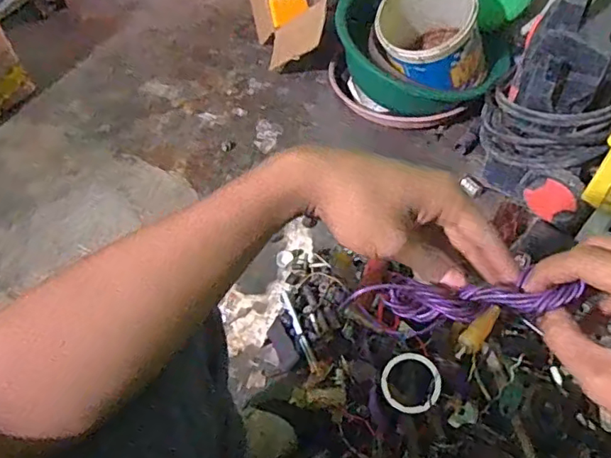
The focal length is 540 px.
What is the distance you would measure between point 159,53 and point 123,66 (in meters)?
0.09

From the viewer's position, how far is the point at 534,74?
0.81m

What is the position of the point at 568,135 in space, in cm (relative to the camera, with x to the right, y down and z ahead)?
(43.2, -15.4, 88.1)

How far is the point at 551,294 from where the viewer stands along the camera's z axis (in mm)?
308

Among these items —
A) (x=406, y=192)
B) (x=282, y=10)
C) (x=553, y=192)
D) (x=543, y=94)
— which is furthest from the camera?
(x=282, y=10)

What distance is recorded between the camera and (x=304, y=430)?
77.5 centimetres

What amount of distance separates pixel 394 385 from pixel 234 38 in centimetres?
92.5

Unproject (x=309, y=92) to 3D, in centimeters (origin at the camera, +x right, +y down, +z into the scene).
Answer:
(0.8, -30.2, 118.4)

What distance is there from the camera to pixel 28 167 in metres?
1.10

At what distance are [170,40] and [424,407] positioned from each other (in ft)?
3.39

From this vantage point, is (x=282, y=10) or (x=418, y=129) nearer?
(x=418, y=129)

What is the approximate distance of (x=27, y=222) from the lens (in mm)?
1002

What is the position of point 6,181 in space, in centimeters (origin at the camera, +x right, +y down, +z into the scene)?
(-60.1, -9.5, 108.0)

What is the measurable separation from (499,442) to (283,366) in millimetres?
326

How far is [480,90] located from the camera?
1.04 m

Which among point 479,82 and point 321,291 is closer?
point 321,291

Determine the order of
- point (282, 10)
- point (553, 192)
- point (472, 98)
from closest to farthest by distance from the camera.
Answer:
point (553, 192)
point (472, 98)
point (282, 10)

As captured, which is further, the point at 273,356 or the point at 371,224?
the point at 273,356

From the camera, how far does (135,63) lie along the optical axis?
1265mm

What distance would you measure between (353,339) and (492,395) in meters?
0.21

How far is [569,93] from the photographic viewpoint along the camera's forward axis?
813 mm

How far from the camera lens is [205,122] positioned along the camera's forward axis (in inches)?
45.35

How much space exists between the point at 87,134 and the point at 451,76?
755 millimetres
